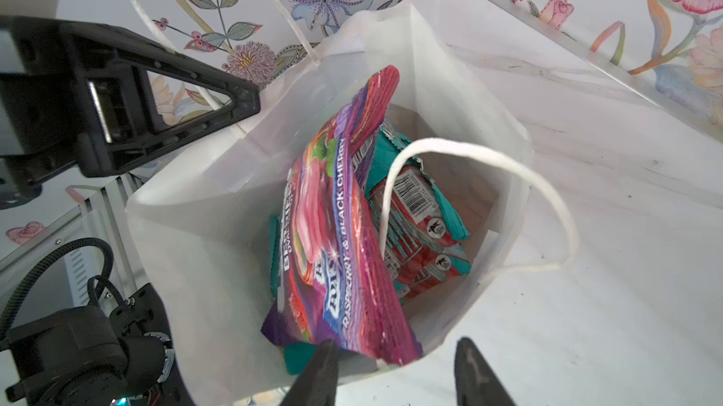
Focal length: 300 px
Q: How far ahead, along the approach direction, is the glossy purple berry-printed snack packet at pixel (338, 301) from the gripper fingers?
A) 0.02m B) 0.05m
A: B) 0.05m
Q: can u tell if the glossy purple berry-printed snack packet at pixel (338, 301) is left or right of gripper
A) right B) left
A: B) left
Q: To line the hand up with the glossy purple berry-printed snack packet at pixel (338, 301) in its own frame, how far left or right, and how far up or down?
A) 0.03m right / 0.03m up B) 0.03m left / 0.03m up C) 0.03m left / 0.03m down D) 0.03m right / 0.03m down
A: C) 0.03m left / 0.03m down
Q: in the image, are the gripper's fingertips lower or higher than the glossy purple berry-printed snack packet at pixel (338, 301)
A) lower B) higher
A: A) lower
